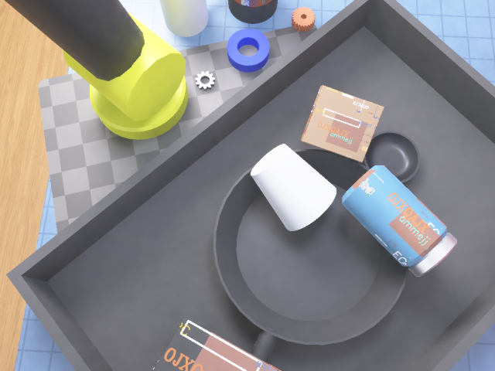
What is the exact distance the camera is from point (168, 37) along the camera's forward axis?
715 millimetres

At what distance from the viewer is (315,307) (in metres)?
0.594

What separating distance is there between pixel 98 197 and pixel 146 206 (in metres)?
0.068

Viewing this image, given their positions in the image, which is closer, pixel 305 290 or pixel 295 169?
pixel 295 169

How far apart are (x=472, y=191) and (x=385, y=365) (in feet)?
0.848

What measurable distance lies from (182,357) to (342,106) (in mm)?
340

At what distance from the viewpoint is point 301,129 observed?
0.668 meters

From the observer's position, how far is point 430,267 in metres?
0.512

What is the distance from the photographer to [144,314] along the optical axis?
0.596m

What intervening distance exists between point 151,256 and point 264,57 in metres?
0.320

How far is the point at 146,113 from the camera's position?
60.4 centimetres

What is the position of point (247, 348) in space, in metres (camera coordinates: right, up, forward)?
(0.000, -0.201, 0.584)

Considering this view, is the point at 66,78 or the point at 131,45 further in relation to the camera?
the point at 66,78

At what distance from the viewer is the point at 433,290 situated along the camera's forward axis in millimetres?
604

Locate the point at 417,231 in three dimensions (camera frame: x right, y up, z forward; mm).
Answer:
(184, -50, 514)

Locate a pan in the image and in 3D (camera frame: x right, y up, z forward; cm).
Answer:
(305, 265), at (7.5, -10.3, 60.9)

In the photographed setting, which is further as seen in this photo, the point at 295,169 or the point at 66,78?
the point at 66,78

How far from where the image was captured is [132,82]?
0.537 meters
